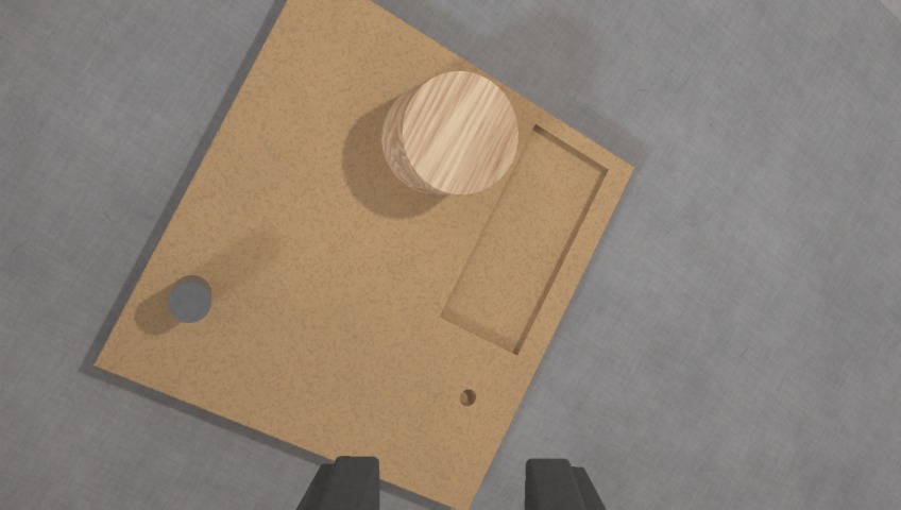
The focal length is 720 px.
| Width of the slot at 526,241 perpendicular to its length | 4 cm |
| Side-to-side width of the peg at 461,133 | 5 cm |
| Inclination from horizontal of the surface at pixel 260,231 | 0° |
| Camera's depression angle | 71° |
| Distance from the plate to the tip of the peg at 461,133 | 4 cm |
